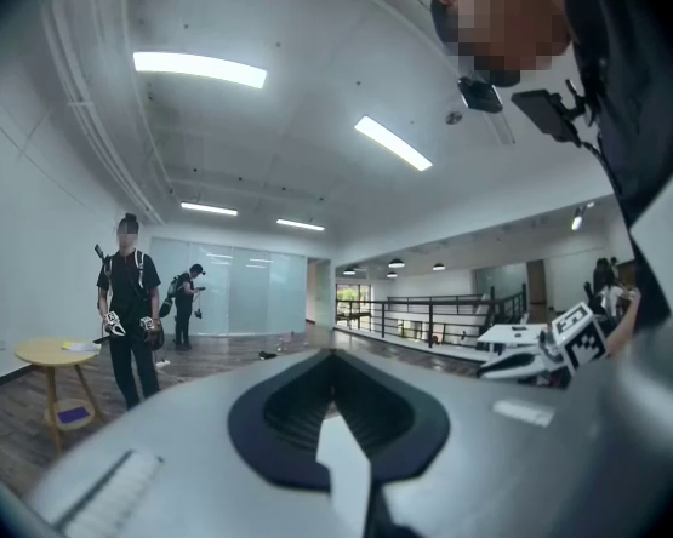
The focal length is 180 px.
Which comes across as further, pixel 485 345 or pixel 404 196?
pixel 404 196

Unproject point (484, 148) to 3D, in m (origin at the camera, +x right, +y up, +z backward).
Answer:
(2.518, 2.020, -2.299)

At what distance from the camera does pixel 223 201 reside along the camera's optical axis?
3.994m

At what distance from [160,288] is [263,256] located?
2599 millimetres

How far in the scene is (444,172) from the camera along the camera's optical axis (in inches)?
116.41

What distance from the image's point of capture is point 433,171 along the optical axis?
10.262 ft

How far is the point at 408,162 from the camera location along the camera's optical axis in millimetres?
3068

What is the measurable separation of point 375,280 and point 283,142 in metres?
4.343

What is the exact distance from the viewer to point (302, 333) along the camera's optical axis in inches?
183.17

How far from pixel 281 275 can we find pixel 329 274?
142.4 centimetres

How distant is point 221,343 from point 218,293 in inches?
48.41

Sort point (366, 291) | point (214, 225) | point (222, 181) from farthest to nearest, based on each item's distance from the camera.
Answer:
point (366, 291)
point (214, 225)
point (222, 181)

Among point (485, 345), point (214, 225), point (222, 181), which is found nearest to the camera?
point (485, 345)

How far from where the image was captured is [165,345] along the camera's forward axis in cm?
238.0

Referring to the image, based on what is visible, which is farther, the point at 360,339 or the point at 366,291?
the point at 366,291

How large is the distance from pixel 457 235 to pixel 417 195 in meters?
1.215

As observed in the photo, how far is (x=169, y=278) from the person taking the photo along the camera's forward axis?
10.762ft

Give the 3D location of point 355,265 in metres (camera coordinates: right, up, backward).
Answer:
(0.555, 0.087, -5.233)

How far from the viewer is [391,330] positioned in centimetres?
436.2

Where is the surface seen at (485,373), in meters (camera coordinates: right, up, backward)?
(0.231, -0.163, -0.220)

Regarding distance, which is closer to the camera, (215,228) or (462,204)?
(462,204)

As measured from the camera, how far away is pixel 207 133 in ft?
7.051

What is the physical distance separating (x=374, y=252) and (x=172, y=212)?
503.0cm
